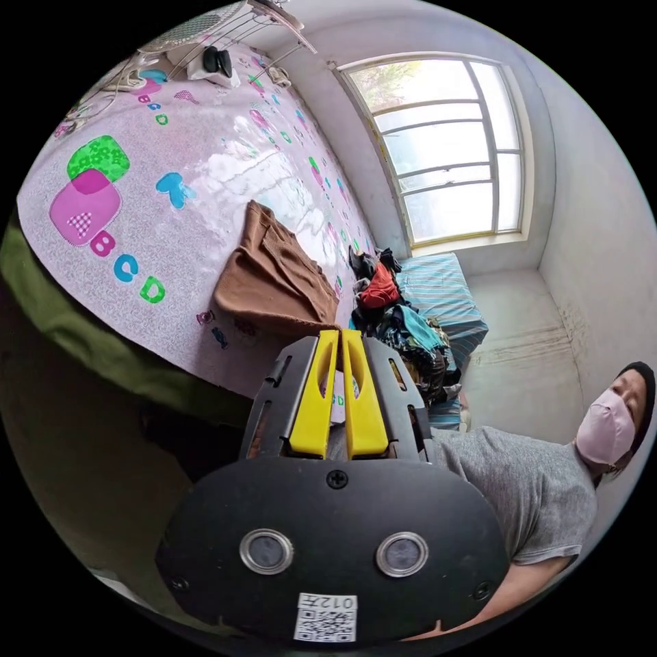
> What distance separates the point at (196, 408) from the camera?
0.27 metres
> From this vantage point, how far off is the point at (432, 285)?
1.99 metres
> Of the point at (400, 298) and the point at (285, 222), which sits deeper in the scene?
the point at (400, 298)
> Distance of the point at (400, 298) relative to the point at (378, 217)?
1.32 metres
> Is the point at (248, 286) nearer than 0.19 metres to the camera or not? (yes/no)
no
